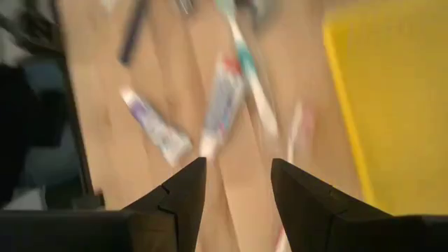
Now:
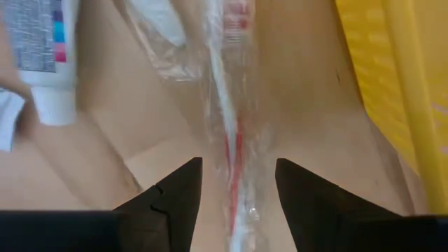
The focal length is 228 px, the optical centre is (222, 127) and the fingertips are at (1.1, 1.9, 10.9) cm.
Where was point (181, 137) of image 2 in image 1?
[261, 184]
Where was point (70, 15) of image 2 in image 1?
[231, 111]
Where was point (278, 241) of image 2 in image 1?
out of view
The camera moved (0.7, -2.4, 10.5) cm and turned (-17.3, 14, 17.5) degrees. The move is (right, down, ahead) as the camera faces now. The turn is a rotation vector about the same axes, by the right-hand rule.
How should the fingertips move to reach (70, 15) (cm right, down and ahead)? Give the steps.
In image 1: (231, 111)
Lens distortion: small
Without the rotation = (231, 111) rotated by (17.3, -14, -17.5) degrees = (157, 44)
Disparity in x = 157 - 70 = 87 px
Pixels from centre = 157 - 222 = -65 px
Depth = (focal length * move right - pixels from centre * move ahead) / disparity = (228 * 0.7 - (-65) * 10.5) / 87 = (159.6 - (-682.5)) / 87 = 842.1 / 87 = 9.7 cm
Right of the camera ≈ -6.6 cm
Down from the camera ≈ -4.8 cm
From the fingertips = (right, down, depth) - fingertips = (-6.6, -4.8, 9.7) - (1.1, 1.9, 10.9) = (-7.7, -6.7, -1.2) cm
Between the fingers? no
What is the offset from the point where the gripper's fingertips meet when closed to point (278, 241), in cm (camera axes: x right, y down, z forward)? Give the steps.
In image 1: out of view, so can't triangulate
Depth ≈ 14.3 cm
Right of the camera = (x - centre x) * depth / focal length = (278 - 222) * 14.3 / 228 = 3.5 cm
Down from the camera = (y - centre y) * depth / focal length = (241 - 127) * 14.3 / 228 = 7.2 cm
From the fingertips = (right, down, depth) - fingertips = (3.5, 7.2, 14.3) - (1.1, 1.9, 10.9) = (2.4, 5.3, 3.4) cm
Between the fingers? no
